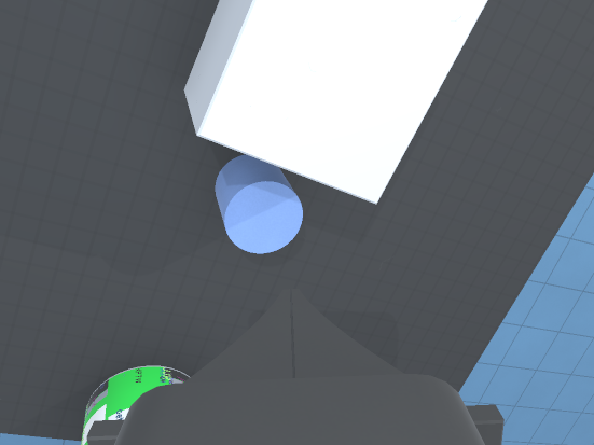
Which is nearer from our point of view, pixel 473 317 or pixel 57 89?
pixel 57 89

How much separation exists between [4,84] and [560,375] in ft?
1.303

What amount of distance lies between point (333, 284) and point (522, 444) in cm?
23.4

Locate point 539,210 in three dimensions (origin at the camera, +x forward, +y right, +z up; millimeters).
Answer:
(319, 146, 7)

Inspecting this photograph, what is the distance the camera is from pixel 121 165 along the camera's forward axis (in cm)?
24.5

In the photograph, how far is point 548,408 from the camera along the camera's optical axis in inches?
15.94

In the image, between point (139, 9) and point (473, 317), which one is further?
point (473, 317)

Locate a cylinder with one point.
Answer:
(258, 205)

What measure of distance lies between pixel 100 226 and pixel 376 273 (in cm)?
15.4

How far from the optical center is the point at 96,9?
214 mm

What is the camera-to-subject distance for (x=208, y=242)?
273mm

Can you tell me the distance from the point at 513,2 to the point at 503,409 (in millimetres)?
284

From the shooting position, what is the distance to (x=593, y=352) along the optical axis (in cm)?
38.9

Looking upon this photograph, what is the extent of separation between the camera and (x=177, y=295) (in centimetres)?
28.2

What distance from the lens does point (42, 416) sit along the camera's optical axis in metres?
0.294

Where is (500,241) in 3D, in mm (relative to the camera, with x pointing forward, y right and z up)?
(322, 124, -12)

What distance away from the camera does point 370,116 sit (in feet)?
0.605

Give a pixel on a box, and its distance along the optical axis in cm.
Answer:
(329, 60), 17.2 cm
